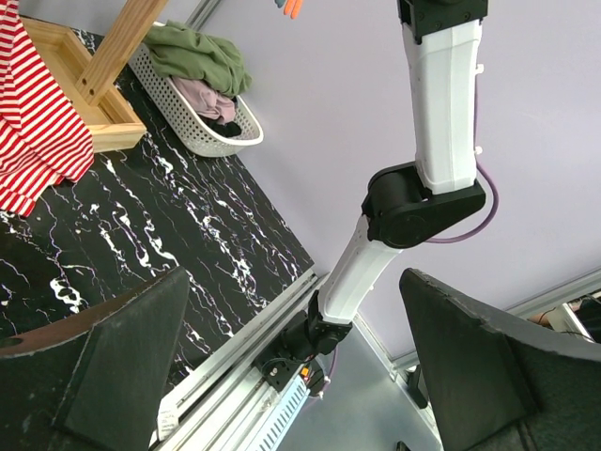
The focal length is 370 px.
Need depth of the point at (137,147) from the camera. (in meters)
Estimated at 0.696 m.

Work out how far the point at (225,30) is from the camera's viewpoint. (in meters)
Around 0.930 m.

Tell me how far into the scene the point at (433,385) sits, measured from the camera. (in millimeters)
The point at (433,385) sits about 116 mm away.

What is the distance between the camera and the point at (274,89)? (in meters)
Close to 0.916 m.

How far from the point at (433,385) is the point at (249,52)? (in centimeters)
roughly 96.0 cm

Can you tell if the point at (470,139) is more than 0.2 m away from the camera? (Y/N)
Y.

